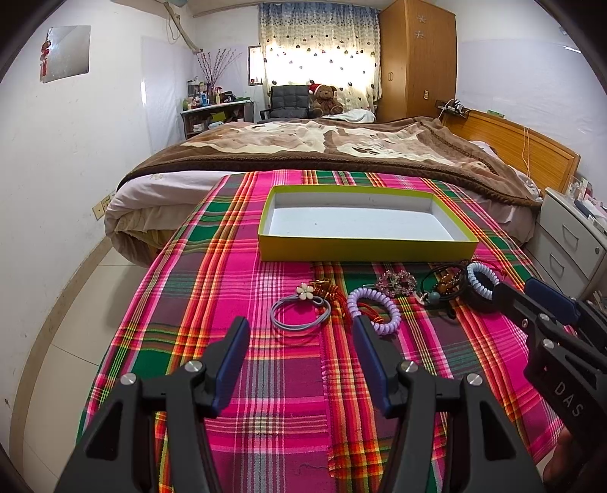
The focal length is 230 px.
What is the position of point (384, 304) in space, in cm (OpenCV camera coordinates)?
(8.0, 4.1, 21.0)

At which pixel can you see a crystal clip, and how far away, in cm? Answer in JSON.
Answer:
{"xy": [397, 283], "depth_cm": 22.5}

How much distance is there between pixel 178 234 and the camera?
0.30 meters

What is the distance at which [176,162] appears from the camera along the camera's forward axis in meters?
0.63

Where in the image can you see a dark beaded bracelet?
[442, 288]

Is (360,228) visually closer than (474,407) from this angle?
No

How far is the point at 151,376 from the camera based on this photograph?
147 mm

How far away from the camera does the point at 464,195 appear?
43.6 centimetres

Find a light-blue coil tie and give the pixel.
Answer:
[480,281]

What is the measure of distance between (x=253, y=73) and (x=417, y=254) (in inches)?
113.01

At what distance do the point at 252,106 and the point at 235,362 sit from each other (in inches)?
107.64

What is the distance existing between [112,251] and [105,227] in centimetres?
70.5

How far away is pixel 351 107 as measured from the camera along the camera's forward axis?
7.369 feet

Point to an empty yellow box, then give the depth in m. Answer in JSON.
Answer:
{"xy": [364, 253], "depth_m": 0.251}

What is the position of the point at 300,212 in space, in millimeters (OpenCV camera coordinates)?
(0, -74, 349)

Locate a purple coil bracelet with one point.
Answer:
(393, 319)

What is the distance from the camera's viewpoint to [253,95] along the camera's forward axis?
7.172 feet

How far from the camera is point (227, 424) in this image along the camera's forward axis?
12.7 cm

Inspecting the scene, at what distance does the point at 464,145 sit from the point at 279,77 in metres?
2.13

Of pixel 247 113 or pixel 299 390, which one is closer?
pixel 299 390

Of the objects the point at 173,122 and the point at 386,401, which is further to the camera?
the point at 173,122

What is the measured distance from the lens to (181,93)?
1.79m

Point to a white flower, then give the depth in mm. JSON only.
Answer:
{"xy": [300, 313], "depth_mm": 208}
